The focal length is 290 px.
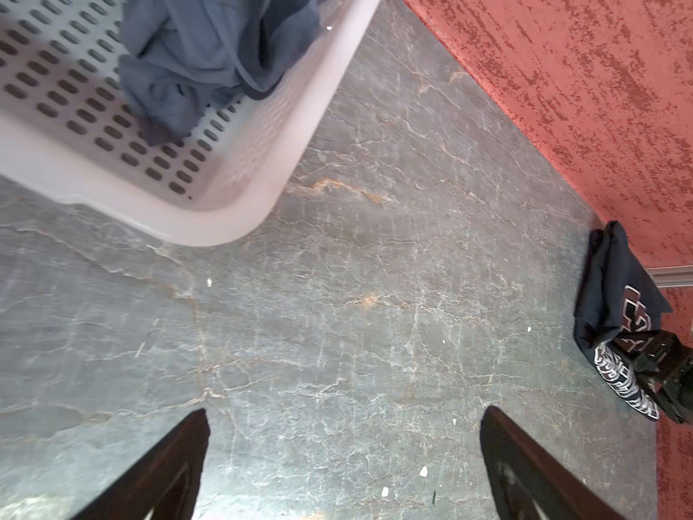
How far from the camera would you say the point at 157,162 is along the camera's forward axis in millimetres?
203

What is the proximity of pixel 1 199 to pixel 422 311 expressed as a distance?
0.33 meters

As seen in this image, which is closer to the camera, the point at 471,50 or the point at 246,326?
the point at 246,326

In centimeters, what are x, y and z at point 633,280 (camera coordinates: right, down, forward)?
(51.2, 3.4, 52.2)

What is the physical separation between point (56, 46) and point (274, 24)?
0.14m

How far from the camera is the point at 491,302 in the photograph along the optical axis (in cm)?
37.7

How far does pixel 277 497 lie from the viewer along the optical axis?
0.22m

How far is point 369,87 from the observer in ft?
1.05

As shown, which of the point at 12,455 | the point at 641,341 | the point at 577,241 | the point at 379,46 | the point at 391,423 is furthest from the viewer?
the point at 577,241

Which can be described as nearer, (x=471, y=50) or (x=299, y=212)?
(x=299, y=212)

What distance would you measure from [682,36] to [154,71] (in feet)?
1.77

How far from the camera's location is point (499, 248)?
40.2cm

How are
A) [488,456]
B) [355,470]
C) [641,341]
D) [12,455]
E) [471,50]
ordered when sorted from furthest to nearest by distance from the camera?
1. [641,341]
2. [471,50]
3. [355,470]
4. [12,455]
5. [488,456]

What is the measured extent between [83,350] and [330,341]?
168mm

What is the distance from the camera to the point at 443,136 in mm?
371

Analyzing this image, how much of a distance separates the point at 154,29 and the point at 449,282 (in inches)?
12.91

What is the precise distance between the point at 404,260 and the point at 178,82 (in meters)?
0.24

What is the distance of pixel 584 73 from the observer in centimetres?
39.4

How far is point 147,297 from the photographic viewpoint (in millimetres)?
196

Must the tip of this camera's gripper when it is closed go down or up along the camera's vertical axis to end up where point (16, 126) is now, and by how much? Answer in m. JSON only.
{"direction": "up", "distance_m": 0.092}

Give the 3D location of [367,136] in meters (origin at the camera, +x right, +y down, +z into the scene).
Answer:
(0.023, -0.123, 0.309)

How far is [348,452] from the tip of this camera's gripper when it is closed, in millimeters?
190

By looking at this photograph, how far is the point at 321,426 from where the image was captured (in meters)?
0.24

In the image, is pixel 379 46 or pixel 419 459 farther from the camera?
pixel 379 46

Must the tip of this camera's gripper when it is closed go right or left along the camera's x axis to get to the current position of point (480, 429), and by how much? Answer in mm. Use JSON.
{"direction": "right", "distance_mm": 45}

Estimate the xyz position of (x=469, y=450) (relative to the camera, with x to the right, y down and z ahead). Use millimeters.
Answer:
(136, 197, 325)

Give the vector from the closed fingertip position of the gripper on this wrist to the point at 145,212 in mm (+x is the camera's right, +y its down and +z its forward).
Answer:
(-78, -67, 17)
